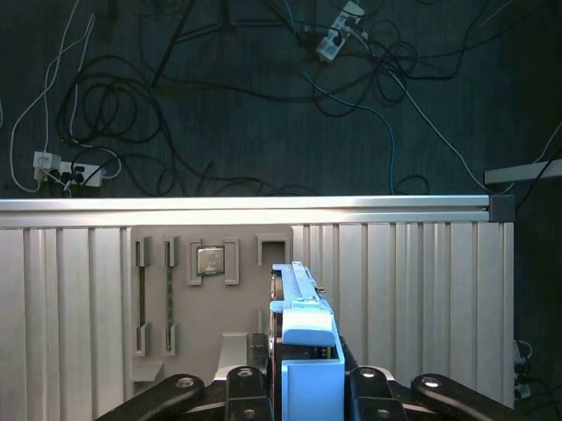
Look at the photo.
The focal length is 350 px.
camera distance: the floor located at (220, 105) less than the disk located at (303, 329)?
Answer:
no
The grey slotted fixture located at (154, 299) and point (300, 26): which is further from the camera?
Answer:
point (300, 26)
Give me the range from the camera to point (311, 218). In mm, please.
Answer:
467 millimetres
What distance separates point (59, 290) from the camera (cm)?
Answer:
44.3 centimetres
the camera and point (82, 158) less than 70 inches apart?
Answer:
yes
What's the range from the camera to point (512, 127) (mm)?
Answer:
1363 millimetres
